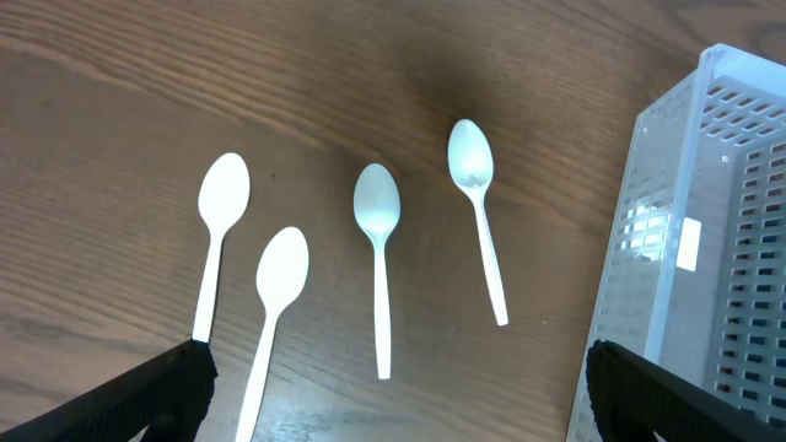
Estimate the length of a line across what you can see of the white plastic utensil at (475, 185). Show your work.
Physical size ≈ 15.5 cm
Endpoints: (460, 121), (505, 303)
Size in pixels = √((505 - 460)² + (303 - 121)²) = 187 px
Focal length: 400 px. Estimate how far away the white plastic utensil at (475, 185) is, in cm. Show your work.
Depth = focal length · physical size / size in pixels = 400 · 15.5 / 187 = 33.2 cm
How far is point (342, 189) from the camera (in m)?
0.325
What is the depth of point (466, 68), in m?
0.356
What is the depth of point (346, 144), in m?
0.332
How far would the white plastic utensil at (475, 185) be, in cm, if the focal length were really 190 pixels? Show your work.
Depth = focal length · physical size / size in pixels = 190 · 15.5 / 187 = 15.7 cm
